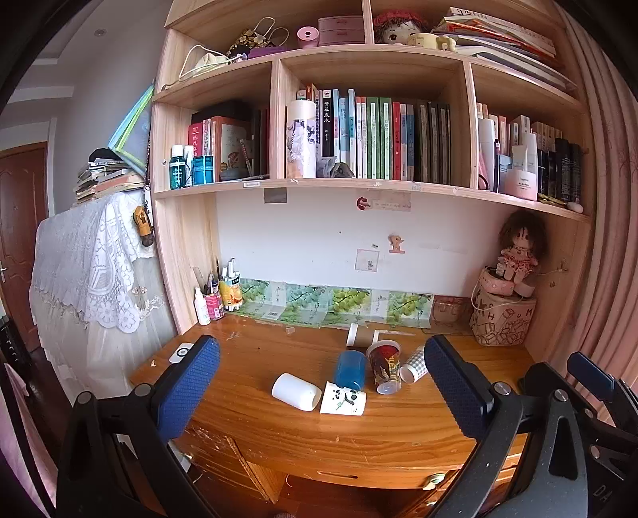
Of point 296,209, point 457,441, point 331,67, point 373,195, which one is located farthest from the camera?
point 296,209

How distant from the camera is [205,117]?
1.983ft

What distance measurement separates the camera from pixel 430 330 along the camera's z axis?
0.74m

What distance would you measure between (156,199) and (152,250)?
182mm

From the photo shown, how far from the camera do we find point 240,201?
82.4cm

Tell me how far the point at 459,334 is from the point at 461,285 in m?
0.17

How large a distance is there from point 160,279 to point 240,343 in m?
0.35

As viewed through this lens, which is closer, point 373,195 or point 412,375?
point 412,375

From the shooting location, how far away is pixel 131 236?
55.6 cm

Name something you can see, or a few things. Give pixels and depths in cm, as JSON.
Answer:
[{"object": "red printed plastic cup", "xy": [384, 367], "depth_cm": 51.3}, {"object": "brown paper cup", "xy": [361, 336], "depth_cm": 65.6}, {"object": "white panda cup", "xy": [344, 399], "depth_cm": 43.3}, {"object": "blue cup", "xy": [351, 369], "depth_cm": 52.0}, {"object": "plain white cup", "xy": [296, 391], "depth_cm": 46.1}, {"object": "wooden worktop", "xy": [399, 430], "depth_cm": 39.9}]

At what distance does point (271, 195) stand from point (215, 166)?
0.22m

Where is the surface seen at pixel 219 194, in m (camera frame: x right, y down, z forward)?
(-0.375, -0.270, 0.835)

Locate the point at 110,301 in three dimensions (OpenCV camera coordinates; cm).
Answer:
(-60.2, 10.0, 50.7)

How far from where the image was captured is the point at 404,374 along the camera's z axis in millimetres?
529

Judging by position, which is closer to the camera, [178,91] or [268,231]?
[178,91]

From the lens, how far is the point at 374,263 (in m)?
0.79

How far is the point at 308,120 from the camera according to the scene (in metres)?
0.44

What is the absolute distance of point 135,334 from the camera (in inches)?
23.44
